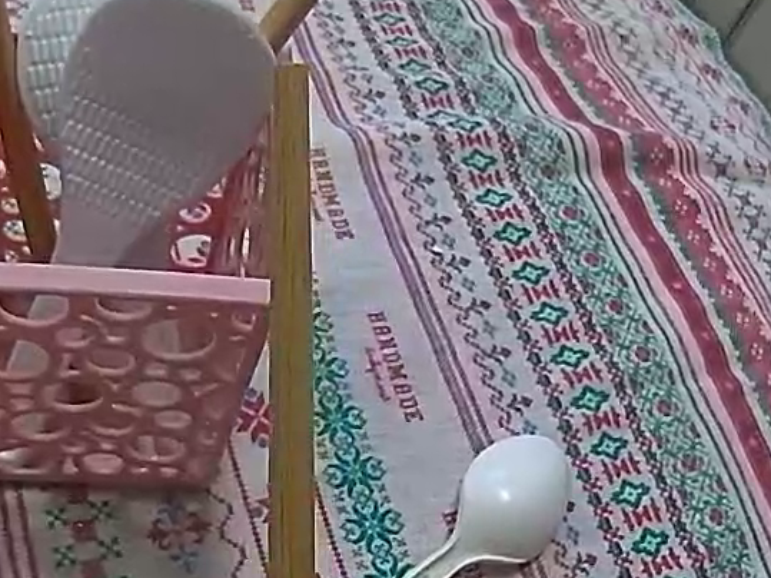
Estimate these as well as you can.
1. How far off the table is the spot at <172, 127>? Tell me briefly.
It's 95 mm up.
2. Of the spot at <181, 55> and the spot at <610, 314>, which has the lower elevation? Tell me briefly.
The spot at <610, 314> is lower.
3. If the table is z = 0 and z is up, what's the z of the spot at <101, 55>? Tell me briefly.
It's 108 mm up.
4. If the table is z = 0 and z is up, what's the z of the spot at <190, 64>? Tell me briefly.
Its height is 111 mm.
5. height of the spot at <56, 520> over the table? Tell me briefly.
Its height is 0 mm.
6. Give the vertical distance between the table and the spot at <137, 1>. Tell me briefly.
It's 122 mm up.
